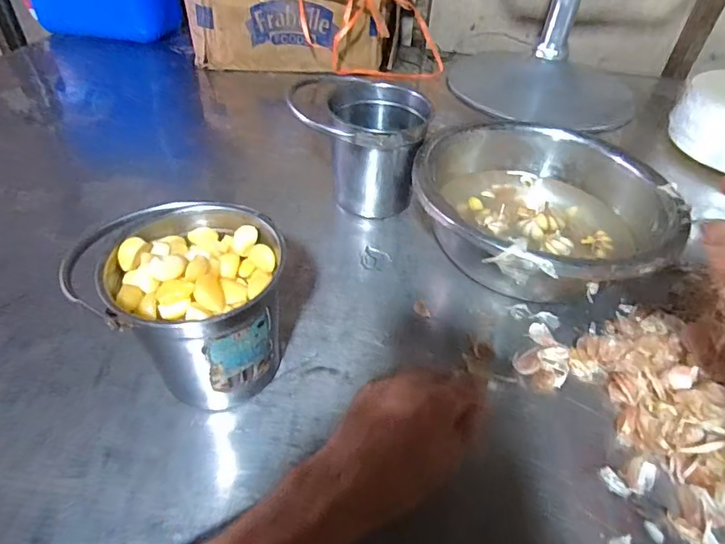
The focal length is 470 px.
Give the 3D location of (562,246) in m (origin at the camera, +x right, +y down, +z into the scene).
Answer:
(0.233, -0.030, 0.549)

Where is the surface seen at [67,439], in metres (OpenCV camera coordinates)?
(-0.246, 0.139, 0.394)

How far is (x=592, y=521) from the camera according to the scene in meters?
0.37

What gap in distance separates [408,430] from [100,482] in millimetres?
252

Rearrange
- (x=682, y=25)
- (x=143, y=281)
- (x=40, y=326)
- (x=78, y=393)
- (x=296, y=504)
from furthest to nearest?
1. (x=682, y=25)
2. (x=40, y=326)
3. (x=78, y=393)
4. (x=143, y=281)
5. (x=296, y=504)

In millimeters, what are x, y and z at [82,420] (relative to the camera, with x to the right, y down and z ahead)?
(-241, 128, 406)

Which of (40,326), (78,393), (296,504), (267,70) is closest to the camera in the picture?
(296,504)

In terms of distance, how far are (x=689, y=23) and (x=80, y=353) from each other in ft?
4.37

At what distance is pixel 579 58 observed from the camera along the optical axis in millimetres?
1127

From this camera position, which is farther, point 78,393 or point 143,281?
point 78,393

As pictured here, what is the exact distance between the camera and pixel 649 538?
1.187ft

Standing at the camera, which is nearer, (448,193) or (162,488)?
(162,488)

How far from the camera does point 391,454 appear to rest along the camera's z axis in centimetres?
30.1

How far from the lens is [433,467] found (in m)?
0.32

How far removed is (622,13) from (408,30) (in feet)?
1.58

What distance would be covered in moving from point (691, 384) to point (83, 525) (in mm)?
504

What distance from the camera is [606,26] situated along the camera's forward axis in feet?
3.56

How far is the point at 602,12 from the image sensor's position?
42.00 inches

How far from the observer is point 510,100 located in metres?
0.98

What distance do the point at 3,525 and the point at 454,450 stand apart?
1.071 ft

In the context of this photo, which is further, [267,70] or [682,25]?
[682,25]

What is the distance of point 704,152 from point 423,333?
569 millimetres

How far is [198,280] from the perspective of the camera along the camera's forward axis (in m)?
0.37
